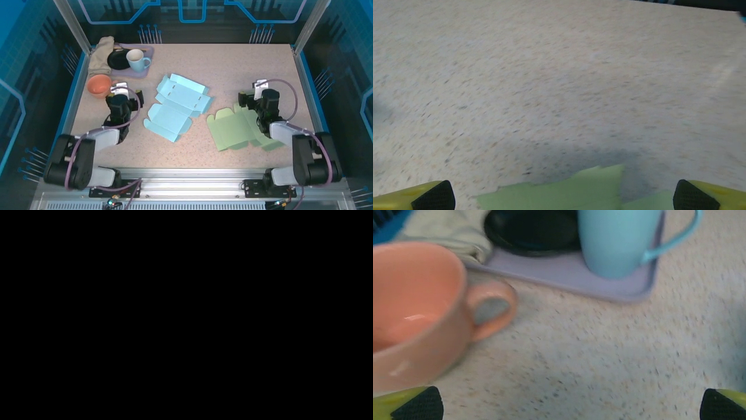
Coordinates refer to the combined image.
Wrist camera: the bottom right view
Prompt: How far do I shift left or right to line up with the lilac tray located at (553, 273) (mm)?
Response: 21 mm left

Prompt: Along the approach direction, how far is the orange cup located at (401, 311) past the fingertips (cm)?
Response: about 13.2 cm

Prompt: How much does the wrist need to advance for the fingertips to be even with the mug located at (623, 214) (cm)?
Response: about 17.3 cm

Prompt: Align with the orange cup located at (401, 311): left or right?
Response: left

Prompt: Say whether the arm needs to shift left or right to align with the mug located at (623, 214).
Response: right

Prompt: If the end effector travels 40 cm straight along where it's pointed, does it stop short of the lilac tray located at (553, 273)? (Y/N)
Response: N

